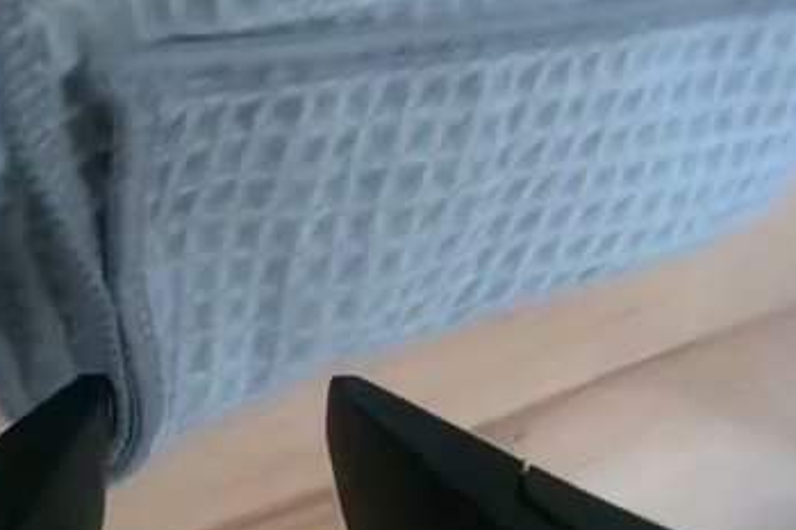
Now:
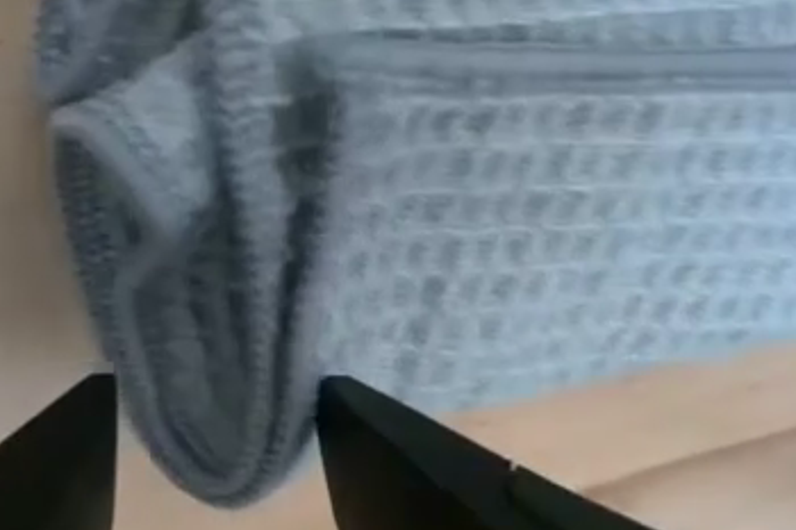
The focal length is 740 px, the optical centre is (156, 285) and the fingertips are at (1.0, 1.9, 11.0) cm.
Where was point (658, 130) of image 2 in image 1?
[483, 95]
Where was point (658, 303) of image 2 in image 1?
[509, 253]
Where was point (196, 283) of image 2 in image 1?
[41, 263]
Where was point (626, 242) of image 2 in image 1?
[470, 203]
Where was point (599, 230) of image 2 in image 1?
[440, 196]
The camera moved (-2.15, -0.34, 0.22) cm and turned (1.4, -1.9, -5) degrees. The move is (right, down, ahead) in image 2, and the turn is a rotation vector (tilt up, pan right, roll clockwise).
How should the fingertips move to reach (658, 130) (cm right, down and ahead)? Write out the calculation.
Same point in image 1: (483, 95)
Lens distortion: small
Corrected for the turn = (483, 95) rotated by (-1.4, 1.9, 5) degrees = (526, 142)
Shift in x = 526 − 658 = -132 px
Pixels from centre = 526 − 156 = 370 px
Depth = (focal length × move right − pixels from centre × move ahead) ÷ shift = (740 × (-2.15) − 370 × 0.22) ÷ (-132) = (-1591 − 81.4) ÷ (-132) = -1672.4 ÷ (-132) = 12.7 cm
Right of the camera = (x − centre x) × depth ÷ focal length = (658 − 156) × 12.7 ÷ 740 = 8.6 cm
Down from the camera = (y − centre y) × depth ÷ focal length = (130 − 285) × 12.7 ÷ 740 = -2.7 cm
From the fingertips = (right, down, depth) − fingertips = (8.6, -2.7, 12.7) − (1.0, 1.9, 11.0) = (7.6, -4.6, 1.7) cm
If I closed now, would that point be between the fingertips? no
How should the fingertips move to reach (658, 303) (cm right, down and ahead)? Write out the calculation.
Same point in image 1: (509, 253)
Lens distortion: small
Corrected for the turn = (509, 253) rotated by (-1.4, 1.9, 5) degrees = (540, 303)
Shift in x = 540 − 658 = -118 px
Pixels from centre = 540 − 156 = 384 px
Depth = (focal length × move right − pixels from centre × move ahead) ÷ shift = (740 × (-2.15) − 384 × 0.22) ÷ (-118) = (-1591 − 84.48) ÷ (-118) = -1675.48 ÷ (-118) = 14.2 cm
Right of the camera ≈ 9.8 cm
Down from the camera ≈ 0.3 cm
From the fingertips = (right, down, depth) − fingertips = (9.8, 0.3, 14.2) − (1.0, 1.9, 11.0) = (8.8, -1.6, 3.2) cm
If I closed now, would that point be between the fingertips? no
